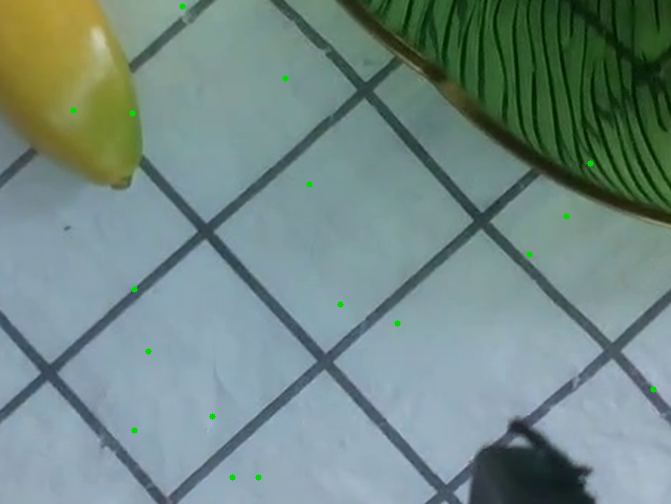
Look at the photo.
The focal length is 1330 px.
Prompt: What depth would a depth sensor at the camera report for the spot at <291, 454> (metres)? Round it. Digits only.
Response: 0.31

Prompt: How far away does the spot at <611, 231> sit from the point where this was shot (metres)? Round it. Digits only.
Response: 0.32

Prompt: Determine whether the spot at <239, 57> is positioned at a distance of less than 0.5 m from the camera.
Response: Yes

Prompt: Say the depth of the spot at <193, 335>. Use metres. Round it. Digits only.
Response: 0.31

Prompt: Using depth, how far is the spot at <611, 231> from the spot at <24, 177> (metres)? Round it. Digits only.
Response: 0.13

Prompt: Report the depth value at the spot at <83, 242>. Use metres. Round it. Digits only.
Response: 0.30

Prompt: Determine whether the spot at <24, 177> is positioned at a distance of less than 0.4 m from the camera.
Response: Yes

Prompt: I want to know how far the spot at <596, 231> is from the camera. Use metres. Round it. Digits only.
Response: 0.32

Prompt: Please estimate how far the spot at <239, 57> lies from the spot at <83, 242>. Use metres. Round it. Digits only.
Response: 0.06

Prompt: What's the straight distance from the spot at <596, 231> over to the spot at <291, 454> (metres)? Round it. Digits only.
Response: 0.09

